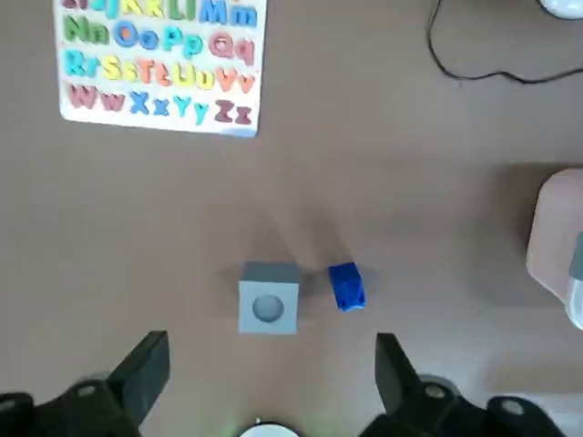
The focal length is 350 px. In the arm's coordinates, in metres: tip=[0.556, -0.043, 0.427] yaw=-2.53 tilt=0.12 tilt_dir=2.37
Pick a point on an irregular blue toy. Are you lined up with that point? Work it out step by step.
Irregular blue toy: pixel (344, 277)
Where the gripper would land: (286, 191)
Gap right in the image ~ 0.092 m
Gap up in the image ~ -0.135 m
Image right, in the arm's axes = (cos(yaw), sin(yaw)) = (cos(-2.53), sin(-2.53)) = (-0.819, -0.574)
Image up, in the arm's axes = (-sin(yaw), cos(yaw)) = (0.574, -0.819)
Move = gap right * image right + gap up * image up = 0.092 * (-0.819, -0.574) + (-0.135) * (0.574, -0.819) = (-0.153, 0.058) m
Goal = tip + move = (0.556, -0.043) + (-0.153, 0.058) = (0.403, 0.015) m
Length of the move = sqrt((-0.153)**2 + 0.058**2) = 0.164 m
Lined up (within 0.02 m)? 0.164 >= 0.02, so no
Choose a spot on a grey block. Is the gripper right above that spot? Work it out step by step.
Grey block: pixel (268, 284)
Where the gripper would land: (286, 191)
Gap right in the image ~ -0.029 m
Gap up in the image ~ -0.131 m
Image right, in the arm's axes = (cos(yaw), sin(yaw)) = (cos(-2.53), sin(-2.53)) = (-0.819, -0.574)
Image up, in the arm's axes = (-sin(yaw), cos(yaw)) = (0.574, -0.819)
Move = gap right * image right + gap up * image up = -0.029 * (-0.819, -0.574) + (-0.131) * (0.574, -0.819) = (-0.051, 0.124) m
Goal = tip + move = (0.556, -0.043) + (-0.051, 0.124) = (0.505, 0.081) m
Length of the move = sqrt((-0.051)**2 + 0.124**2) = 0.134 m
Lined up (within 0.02 m)? 0.134 >= 0.02, so no
